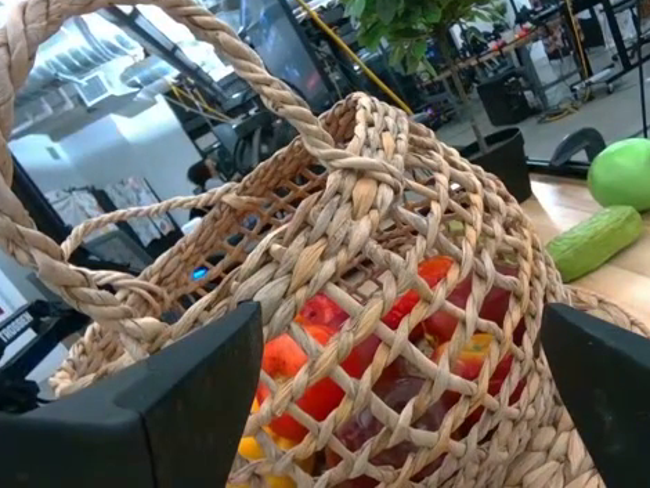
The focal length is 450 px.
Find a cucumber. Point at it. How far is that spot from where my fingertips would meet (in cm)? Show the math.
Where the fingertips would meet: pixel (409, 317), depth ≈ 10.9 cm
Cucumber: pixel (584, 246), depth ≈ 43.5 cm
Ahead = object depth - fingertip depth = 43.5 - 10.9 = 32.6 cm
Right of the fingertips ≈ 20.2 cm
Down from the fingertips ≈ -1.3 cm
Straight-line distance = √(ahead² + right² + down²) = √(32.6² + 20.2² + (-1.3)²) = 38.4 cm
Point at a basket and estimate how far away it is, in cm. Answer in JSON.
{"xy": [365, 199], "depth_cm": 16.8}
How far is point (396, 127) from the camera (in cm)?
23.1
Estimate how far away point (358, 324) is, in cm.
14.7
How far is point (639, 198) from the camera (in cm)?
46.6
